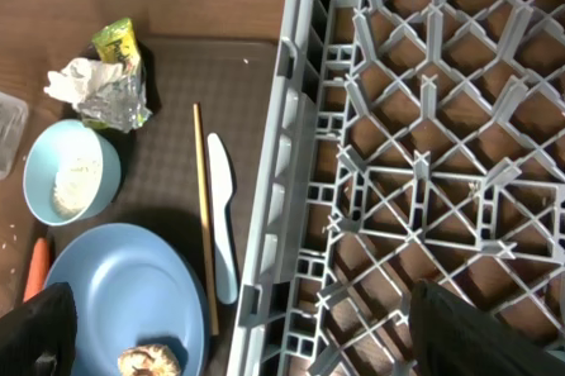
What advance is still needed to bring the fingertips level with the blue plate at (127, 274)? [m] 0.285 m
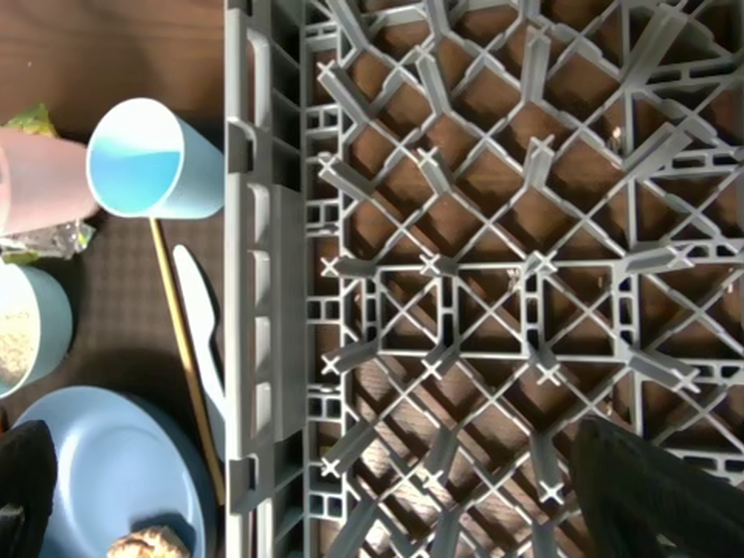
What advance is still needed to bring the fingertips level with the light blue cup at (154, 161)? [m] 0.292 m
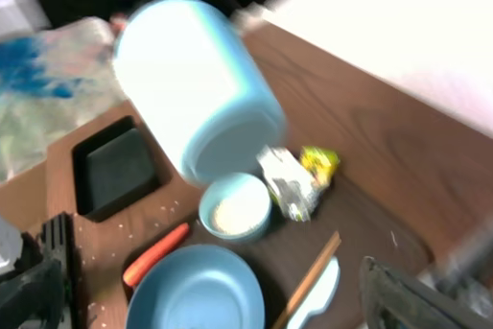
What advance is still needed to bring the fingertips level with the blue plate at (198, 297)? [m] 0.280 m
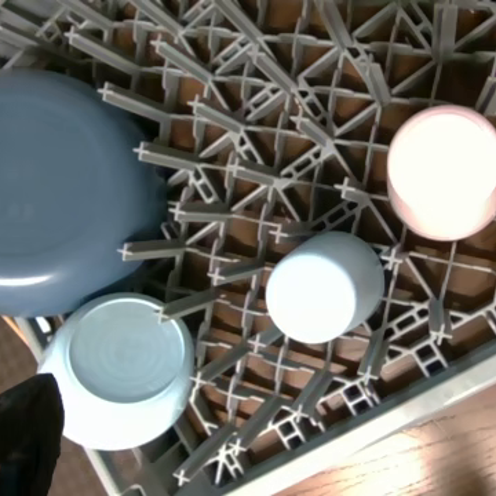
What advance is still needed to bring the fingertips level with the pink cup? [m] 0.151 m
